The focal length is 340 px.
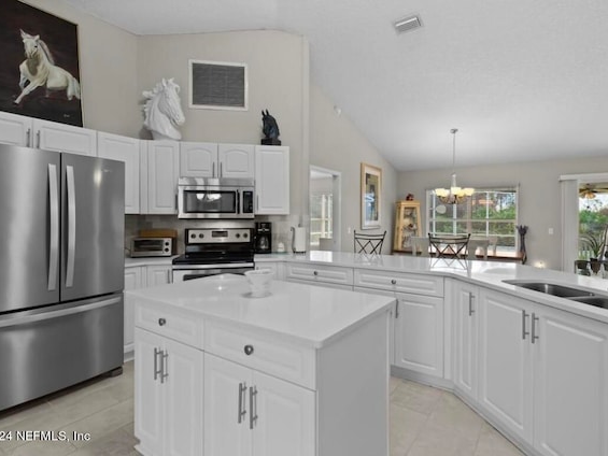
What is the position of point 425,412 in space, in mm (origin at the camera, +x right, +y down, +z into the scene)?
(824, 1247, 2265)

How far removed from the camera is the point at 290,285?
2.01 m

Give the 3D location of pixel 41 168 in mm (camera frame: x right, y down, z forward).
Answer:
(-1799, -410, 2404)

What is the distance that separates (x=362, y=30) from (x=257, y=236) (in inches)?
107

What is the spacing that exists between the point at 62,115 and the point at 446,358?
3976mm

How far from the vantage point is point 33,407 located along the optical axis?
246cm

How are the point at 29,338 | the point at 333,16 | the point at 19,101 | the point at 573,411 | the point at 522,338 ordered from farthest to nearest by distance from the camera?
the point at 333,16 > the point at 19,101 > the point at 29,338 > the point at 522,338 > the point at 573,411

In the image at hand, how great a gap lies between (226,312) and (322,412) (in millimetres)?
547

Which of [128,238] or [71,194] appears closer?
[71,194]

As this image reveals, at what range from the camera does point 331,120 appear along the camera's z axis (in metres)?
5.74

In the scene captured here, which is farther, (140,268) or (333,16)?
(333,16)

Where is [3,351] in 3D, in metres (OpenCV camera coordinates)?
(-1.93, 0.80, 2.27)

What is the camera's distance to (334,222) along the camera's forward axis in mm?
5894

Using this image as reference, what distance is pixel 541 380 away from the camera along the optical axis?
66.6 inches

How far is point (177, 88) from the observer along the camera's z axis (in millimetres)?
3845

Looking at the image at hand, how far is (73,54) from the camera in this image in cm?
344

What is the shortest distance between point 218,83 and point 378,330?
3.69 meters

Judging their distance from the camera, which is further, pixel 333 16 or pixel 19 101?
pixel 333 16

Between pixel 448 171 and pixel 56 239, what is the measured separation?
754 centimetres

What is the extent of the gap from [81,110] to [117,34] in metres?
1.07

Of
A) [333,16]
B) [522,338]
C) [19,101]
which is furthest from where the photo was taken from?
[333,16]

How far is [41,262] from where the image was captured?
2410mm

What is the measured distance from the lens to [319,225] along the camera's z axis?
663cm
